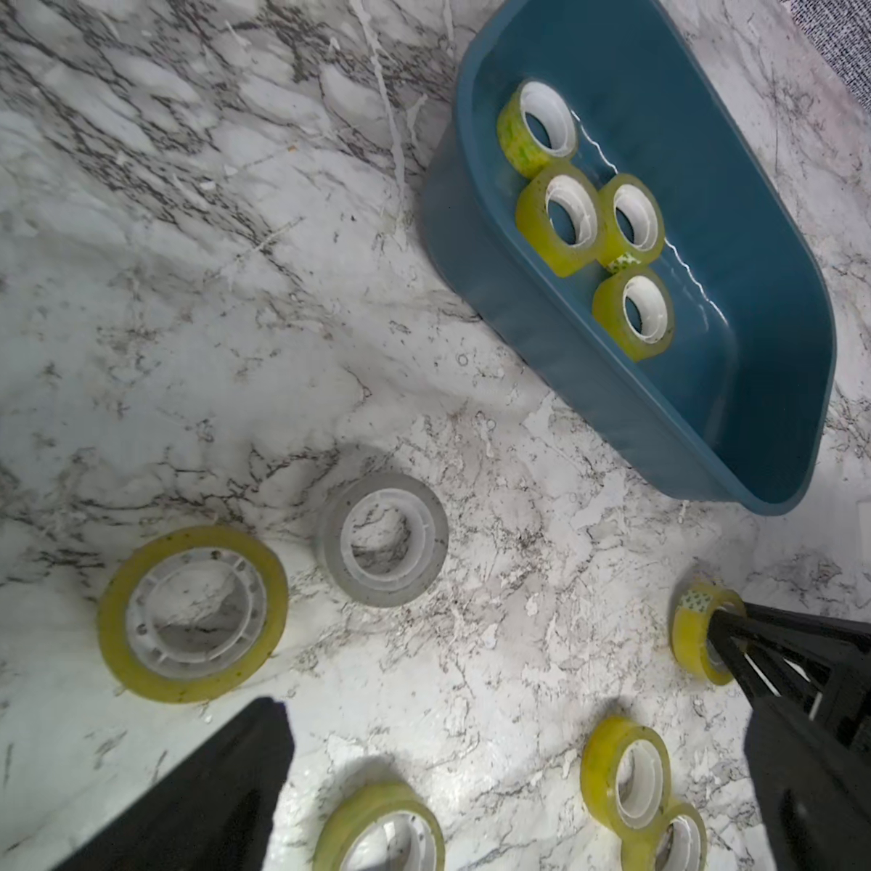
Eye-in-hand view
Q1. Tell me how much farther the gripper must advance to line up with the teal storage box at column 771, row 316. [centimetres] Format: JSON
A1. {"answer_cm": 23.7}

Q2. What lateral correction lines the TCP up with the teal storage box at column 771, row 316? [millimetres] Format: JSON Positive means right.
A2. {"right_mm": 161}

